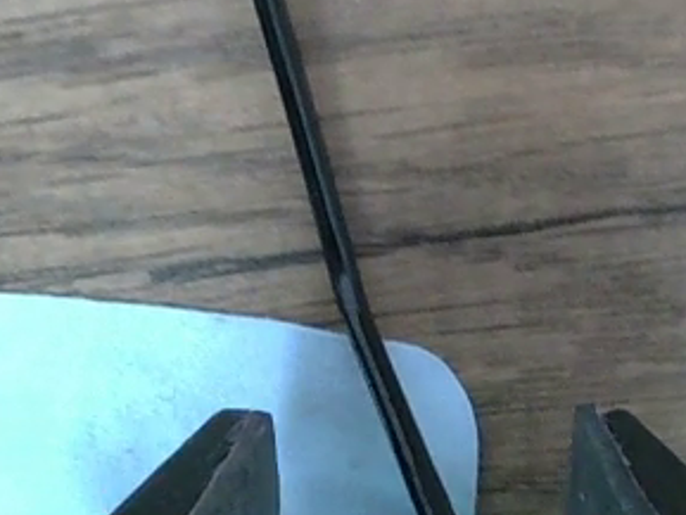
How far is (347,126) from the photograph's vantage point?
0.107 m

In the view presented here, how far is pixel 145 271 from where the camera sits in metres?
0.112

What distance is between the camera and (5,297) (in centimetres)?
11.5

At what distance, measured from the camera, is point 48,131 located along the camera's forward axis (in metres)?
0.114

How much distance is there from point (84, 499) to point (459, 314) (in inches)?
1.92

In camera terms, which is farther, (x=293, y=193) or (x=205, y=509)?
(x=293, y=193)

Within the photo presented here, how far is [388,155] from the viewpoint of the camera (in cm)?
10.6

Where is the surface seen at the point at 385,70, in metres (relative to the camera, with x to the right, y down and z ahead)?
(0.005, -0.022, 0.106)

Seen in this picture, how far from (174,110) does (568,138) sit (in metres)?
0.046

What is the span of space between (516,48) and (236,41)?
1.31 inches

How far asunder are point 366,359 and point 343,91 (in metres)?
0.031

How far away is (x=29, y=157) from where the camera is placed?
0.374 ft

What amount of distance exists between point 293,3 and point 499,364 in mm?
48

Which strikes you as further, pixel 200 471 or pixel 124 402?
pixel 124 402

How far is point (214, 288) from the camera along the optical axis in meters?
0.111

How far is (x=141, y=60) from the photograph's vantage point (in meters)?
0.111

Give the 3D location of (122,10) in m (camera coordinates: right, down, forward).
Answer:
(-0.027, -0.030, 0.112)

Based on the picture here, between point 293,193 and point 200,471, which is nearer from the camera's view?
point 200,471

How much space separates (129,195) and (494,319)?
4.5 centimetres

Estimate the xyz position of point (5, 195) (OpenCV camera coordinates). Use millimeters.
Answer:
(-41, -8, 115)

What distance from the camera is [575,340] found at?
104mm
